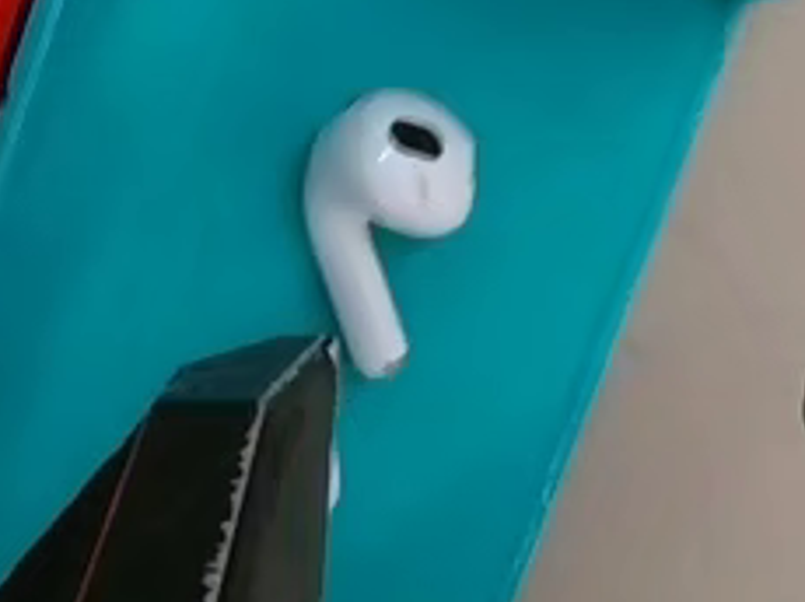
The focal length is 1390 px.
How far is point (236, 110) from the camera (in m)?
0.14
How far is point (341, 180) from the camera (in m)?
0.14
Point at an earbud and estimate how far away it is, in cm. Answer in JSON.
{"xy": [386, 197], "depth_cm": 14.3}
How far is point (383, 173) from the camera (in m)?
0.14
